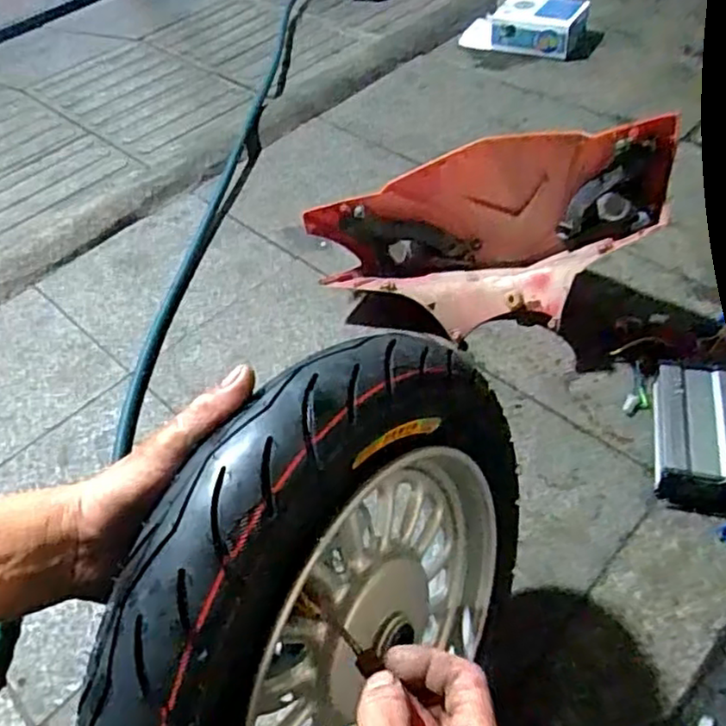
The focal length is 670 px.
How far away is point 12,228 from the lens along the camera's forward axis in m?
1.09

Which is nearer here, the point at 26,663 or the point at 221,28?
the point at 26,663

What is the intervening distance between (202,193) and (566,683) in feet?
2.93

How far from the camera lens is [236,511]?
0.32m

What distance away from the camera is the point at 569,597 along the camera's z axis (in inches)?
25.53

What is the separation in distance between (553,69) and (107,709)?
135.2cm

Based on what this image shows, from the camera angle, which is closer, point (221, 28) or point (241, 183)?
point (241, 183)

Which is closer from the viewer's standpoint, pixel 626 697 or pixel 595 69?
pixel 626 697

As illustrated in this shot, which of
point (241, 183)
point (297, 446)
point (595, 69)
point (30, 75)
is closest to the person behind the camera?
point (297, 446)

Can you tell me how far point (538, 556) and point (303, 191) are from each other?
2.322ft

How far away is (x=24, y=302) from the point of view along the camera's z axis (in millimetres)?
984

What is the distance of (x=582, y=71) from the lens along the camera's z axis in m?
1.32

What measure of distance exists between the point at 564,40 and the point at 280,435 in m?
1.27

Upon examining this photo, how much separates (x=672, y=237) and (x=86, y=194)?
922mm

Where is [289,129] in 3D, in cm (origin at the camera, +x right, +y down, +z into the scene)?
(-13.5, -42.8, 123.6)

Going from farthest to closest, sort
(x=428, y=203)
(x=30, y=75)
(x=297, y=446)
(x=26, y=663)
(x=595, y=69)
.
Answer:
(x=30, y=75)
(x=595, y=69)
(x=428, y=203)
(x=26, y=663)
(x=297, y=446)

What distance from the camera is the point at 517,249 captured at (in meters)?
0.92

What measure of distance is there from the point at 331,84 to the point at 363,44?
185mm

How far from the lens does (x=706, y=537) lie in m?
0.67

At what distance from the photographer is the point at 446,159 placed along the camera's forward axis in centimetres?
83.4

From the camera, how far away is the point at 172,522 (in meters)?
0.32

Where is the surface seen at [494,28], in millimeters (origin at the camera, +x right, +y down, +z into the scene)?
(261, -663, 1337)

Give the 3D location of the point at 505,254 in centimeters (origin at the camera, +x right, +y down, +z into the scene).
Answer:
(19.6, -14.9, 92.7)
